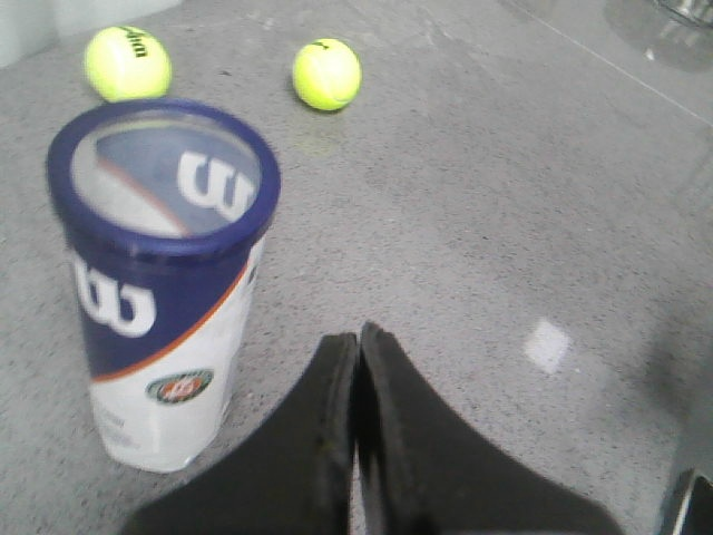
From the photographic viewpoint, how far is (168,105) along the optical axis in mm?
209

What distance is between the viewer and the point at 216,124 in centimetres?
21.6

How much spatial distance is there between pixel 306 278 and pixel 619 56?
618 mm

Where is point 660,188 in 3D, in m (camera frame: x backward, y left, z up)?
(-0.619, -0.338, 0.063)

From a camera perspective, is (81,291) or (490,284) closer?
(81,291)

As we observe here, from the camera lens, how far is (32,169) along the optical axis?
0.413 metres

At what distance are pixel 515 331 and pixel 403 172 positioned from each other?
0.182 metres

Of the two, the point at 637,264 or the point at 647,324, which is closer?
the point at 647,324

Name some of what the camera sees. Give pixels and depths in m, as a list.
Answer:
- tennis can (162, 290): 0.181 m

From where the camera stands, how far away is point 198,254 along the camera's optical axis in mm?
171

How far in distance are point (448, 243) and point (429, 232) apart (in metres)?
0.019

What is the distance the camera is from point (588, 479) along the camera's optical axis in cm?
38.3

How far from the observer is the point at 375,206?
49.0cm

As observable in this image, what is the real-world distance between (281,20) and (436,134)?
21.9 cm

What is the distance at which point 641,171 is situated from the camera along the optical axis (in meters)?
0.630

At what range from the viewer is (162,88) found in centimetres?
47.0

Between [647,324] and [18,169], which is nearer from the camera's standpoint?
[18,169]

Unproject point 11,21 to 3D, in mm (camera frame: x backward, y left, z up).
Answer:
(-439, 274, 177)
